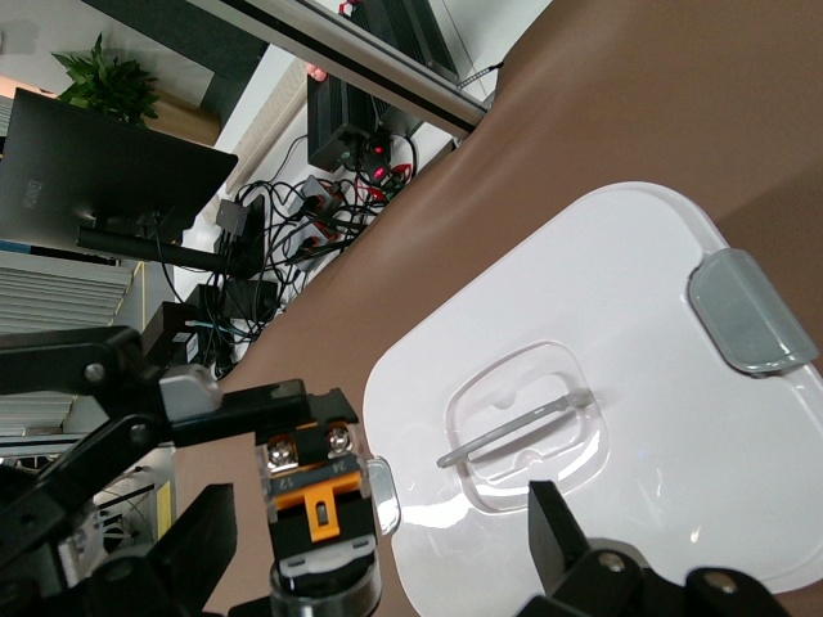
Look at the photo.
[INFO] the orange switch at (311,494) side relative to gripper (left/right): Left
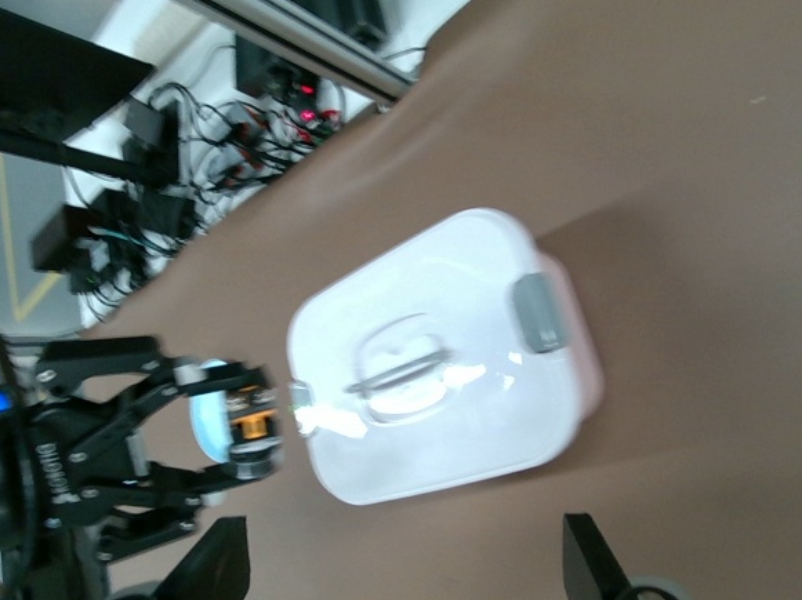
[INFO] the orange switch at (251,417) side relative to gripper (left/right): Left
